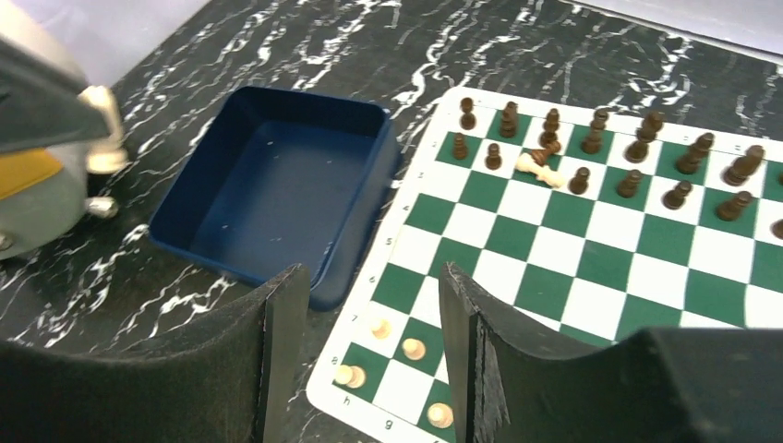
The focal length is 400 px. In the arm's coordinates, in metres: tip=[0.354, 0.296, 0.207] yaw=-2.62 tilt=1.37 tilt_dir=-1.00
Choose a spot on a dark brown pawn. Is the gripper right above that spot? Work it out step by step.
Dark brown pawn: at (729, 208)
Where the gripper would land: (437, 357)
Offset right in the picture ≈ 0.229 m
Offset up in the picture ≈ 0.093 m
Picture right, in the arm's axes = (cos(yaw), sin(yaw)) = (cos(-2.62), sin(-2.62)) = (-0.867, -0.498)
Picture up, in the arm's axes = (-sin(yaw), cos(yaw)) = (0.498, -0.867)
Move = offset right × picture right + offset up × picture up = 0.229 × (-0.867, -0.498) + 0.093 × (0.498, -0.867) = (-0.152, -0.195) m
Goal = tip + move = (0.354, 0.296) + (-0.152, -0.195) = (0.202, 0.101) m
Distance to move = √((-0.152)² + (-0.195)²) = 0.247 m
Lined up (within 0.02 m)? 0.247 ≥ 0.02, so no
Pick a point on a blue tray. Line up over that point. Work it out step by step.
Blue tray: at (270, 205)
Where the gripper would land: (437, 357)
Offset right in the picture ≈ -0.161 m
Offset up in the picture ≈ 0.157 m
Picture right, in the arm's axes = (cos(yaw), sin(yaw)) = (cos(-2.62), sin(-2.62)) = (-0.867, -0.498)
Picture up, in the arm's axes = (-sin(yaw), cos(yaw)) = (0.498, -0.867)
Move = offset right × picture right + offset up × picture up = -0.161 × (-0.867, -0.498) + 0.157 × (0.498, -0.867) = (0.218, -0.056) m
Goal = tip + move = (0.354, 0.296) + (0.218, -0.056) = (0.572, 0.240) m
Distance to move = √(0.218² + (-0.056)²) = 0.225 m
Lined up already (within 0.02 m)? 0.225 ≥ 0.02, so no
